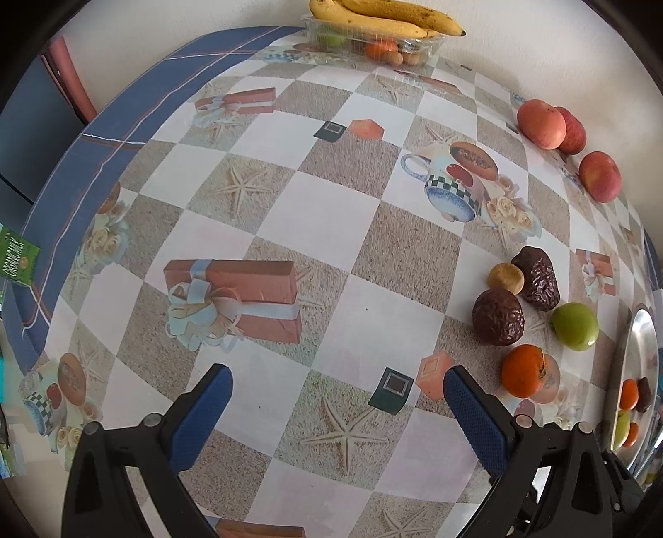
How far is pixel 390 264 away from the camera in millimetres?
159

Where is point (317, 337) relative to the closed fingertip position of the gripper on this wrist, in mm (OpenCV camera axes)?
(-10, -8, 14)

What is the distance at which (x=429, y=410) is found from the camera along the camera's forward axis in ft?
0.448

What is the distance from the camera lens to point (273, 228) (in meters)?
0.161

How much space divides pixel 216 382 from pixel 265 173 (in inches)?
5.95

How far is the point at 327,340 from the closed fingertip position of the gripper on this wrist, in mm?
16

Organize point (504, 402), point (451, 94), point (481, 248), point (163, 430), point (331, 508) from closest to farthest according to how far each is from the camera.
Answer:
point (163, 430), point (331, 508), point (504, 402), point (481, 248), point (451, 94)

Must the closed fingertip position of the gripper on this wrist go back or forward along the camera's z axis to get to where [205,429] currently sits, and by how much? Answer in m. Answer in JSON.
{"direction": "back", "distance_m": 0.056}

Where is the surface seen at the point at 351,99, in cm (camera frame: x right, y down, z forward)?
(1.6, -18.8, 19.8)

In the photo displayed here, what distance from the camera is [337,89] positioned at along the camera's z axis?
0.202 metres

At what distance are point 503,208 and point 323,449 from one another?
9.13 inches

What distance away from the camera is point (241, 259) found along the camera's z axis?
154 millimetres

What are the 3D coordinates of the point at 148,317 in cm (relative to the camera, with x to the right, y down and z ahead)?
(-12.8, 1.8, 14.0)

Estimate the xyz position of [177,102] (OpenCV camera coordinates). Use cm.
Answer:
(-19.1, -22.8, 19.7)

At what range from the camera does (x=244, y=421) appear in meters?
0.130

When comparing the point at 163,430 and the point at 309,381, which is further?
the point at 309,381

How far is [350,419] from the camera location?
134 mm

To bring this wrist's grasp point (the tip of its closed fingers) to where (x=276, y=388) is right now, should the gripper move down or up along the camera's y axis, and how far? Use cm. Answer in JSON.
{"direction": "down", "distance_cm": 2.1}

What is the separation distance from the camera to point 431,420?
135mm

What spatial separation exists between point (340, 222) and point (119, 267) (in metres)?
0.177

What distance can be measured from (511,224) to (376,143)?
135 millimetres

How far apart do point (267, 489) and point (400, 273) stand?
0.163 meters

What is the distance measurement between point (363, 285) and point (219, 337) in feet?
0.307

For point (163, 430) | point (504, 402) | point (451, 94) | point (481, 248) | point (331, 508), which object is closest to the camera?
point (163, 430)

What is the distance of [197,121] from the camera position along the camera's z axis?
18.6cm

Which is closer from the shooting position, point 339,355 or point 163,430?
point 163,430

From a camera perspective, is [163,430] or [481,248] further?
[481,248]
